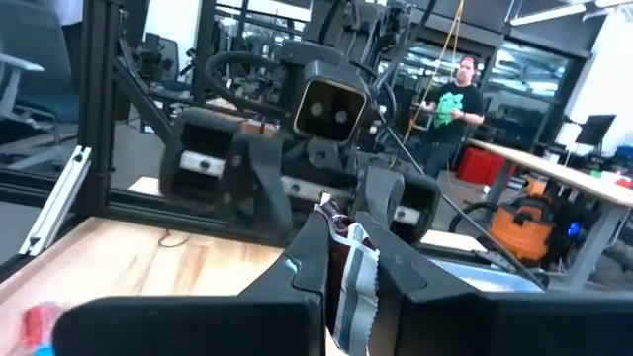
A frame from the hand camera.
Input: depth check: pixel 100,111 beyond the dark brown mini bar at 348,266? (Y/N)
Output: Y
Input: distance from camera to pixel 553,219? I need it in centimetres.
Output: Approx. 269.8 cm
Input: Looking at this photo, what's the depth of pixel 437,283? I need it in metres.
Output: Approx. 0.062 m
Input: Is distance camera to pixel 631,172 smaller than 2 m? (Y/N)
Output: N
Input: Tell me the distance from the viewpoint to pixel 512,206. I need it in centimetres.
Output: Approx. 288.0 cm
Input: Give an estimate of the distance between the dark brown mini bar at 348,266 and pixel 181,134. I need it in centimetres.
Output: Approx. 14.9 cm
